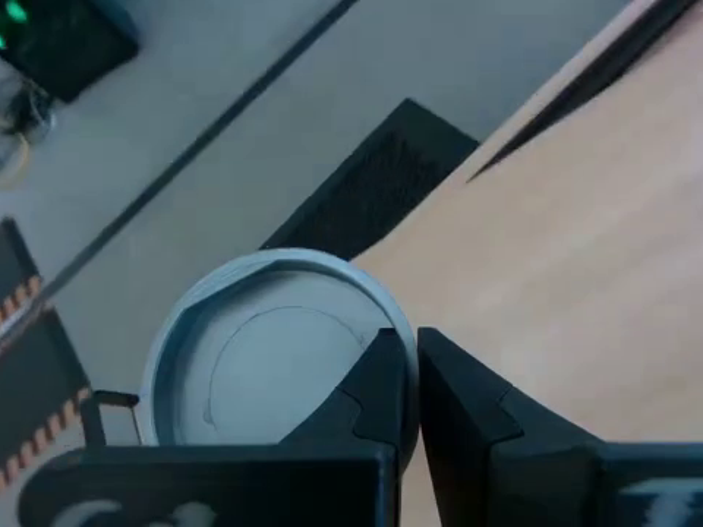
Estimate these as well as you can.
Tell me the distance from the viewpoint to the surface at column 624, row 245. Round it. 0.2 m
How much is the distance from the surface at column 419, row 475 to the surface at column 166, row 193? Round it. 1.6 m
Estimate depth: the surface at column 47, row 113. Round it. 2.1 m
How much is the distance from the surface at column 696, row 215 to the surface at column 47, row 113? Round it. 2.5 m
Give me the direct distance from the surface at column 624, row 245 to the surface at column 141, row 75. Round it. 2.1 m
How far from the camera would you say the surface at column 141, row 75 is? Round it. 1.9 m
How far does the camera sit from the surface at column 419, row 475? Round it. 0.2 m
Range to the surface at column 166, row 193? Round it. 1.7 m
